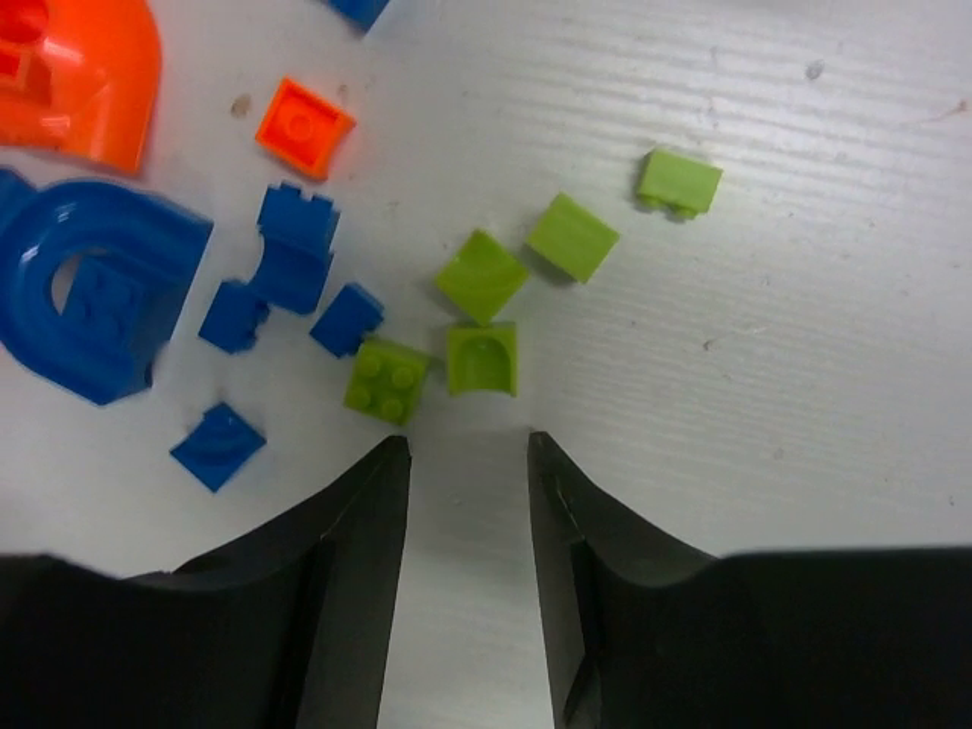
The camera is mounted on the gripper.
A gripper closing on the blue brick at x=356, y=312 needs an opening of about 1 cm.
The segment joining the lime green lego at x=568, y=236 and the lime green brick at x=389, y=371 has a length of 5 cm.
